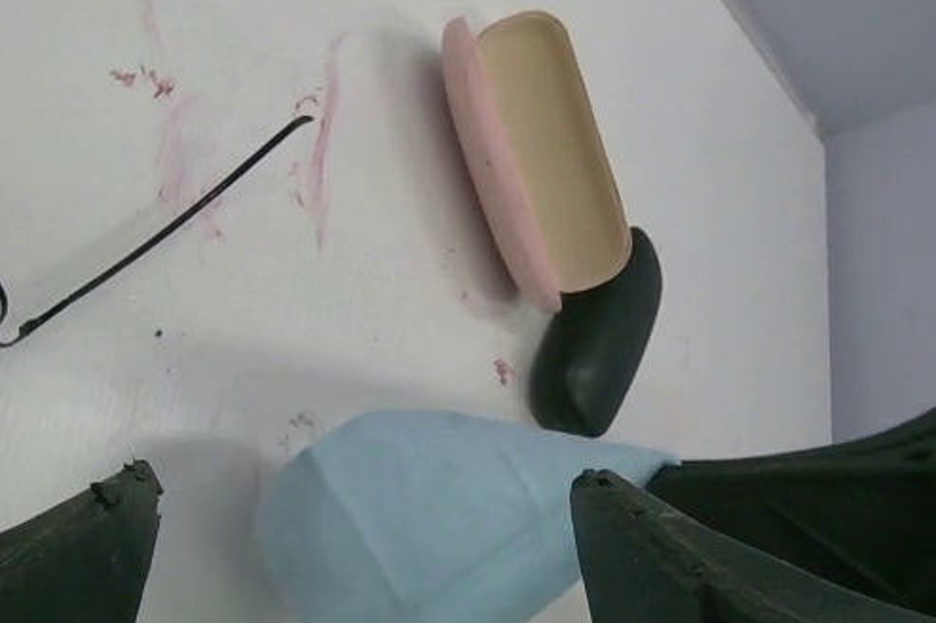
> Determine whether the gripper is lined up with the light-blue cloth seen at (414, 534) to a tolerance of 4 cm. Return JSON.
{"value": false}
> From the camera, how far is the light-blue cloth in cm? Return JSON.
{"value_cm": 23.6}
